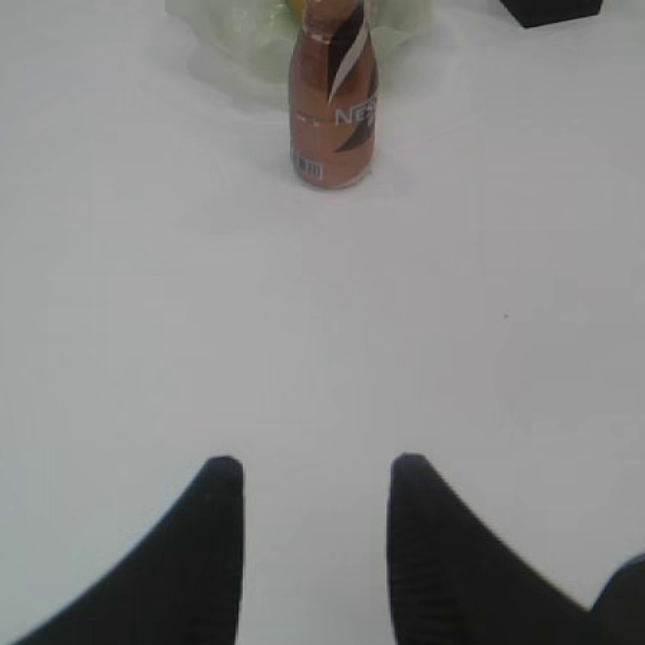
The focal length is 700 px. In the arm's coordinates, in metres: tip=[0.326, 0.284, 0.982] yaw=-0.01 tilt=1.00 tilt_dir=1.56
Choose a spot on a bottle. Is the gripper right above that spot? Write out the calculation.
Bottle: pixel (335, 68)
Where the gripper would land: below the picture
Offset right in the picture ≈ 0.014 m
Offset up in the picture ≈ 0.323 m
Picture right, in the arm's axes = (cos(yaw), sin(yaw)) = (cos(-0.01), sin(-0.01)) = (1.000, -0.010)
Picture up, in the arm's axes = (-sin(yaw), cos(yaw)) = (0.010, 1.000)
Move = offset right × picture right + offset up × picture up = 0.014 × (1.000, -0.010) + 0.323 × (0.010, 1.000) = (0.017, 0.323) m
New position = tip + move = (0.326, 0.284) + (0.017, 0.323) = (0.343, 0.607) m
Length of the move = √(0.017² + 0.323²) = 0.323 m
Lined up (within 0.02 m)? 0.323 ≥ 0.02, so no
